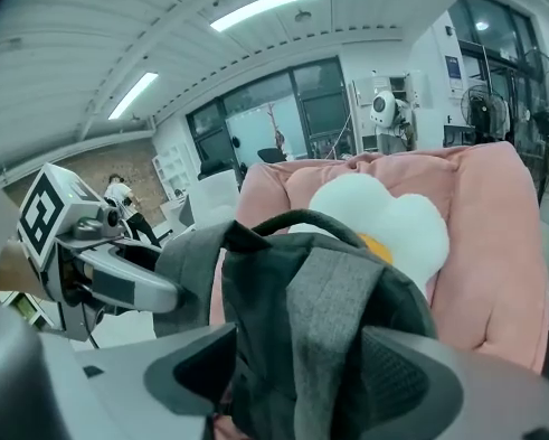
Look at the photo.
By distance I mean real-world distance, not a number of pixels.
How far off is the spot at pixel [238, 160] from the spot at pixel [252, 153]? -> 38 cm
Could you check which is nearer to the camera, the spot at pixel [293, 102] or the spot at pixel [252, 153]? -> the spot at pixel [293, 102]
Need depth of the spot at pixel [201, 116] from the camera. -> 380 cm
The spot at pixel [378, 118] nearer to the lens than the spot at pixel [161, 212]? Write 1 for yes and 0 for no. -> 1
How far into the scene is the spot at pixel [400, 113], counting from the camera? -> 156 cm
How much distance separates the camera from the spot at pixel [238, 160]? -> 404 cm
